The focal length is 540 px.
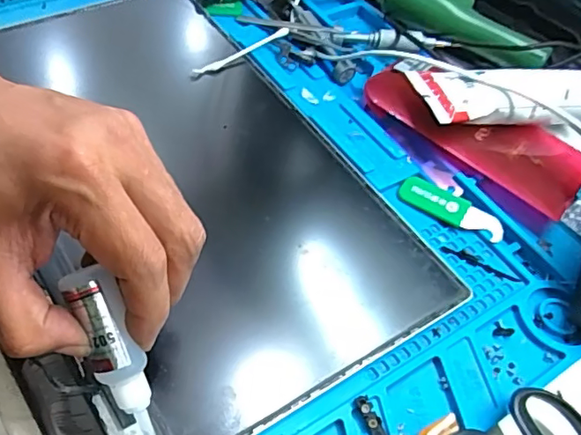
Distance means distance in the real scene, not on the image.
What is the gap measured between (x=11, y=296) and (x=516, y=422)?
26.2cm

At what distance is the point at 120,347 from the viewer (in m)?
0.222

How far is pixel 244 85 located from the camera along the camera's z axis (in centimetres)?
83.8

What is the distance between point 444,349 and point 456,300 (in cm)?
3.4

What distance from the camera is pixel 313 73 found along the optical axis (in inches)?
17.55

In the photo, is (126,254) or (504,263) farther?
(504,263)

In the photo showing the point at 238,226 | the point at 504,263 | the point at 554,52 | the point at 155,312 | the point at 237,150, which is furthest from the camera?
the point at 238,226

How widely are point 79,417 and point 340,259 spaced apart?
28.75 inches

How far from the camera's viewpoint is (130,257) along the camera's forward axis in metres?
0.201

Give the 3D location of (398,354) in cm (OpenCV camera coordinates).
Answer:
(6.0, 8.0, 31.6)

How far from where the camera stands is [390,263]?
96.7 cm

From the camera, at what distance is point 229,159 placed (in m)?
0.973

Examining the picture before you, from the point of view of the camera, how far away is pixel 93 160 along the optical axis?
0.189 m

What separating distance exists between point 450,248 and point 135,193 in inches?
9.22

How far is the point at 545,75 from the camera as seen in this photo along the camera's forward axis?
43.8 centimetres

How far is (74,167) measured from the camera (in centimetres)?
18.6

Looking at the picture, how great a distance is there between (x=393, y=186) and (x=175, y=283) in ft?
0.679

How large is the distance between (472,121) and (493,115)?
14 millimetres

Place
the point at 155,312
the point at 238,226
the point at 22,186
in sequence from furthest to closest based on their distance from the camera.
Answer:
the point at 238,226, the point at 155,312, the point at 22,186

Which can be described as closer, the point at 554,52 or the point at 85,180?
the point at 85,180

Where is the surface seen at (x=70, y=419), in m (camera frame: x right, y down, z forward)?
(-0.136, 0.125, 0.307)

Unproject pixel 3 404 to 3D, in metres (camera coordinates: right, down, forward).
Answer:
(-0.156, 0.101, 0.266)
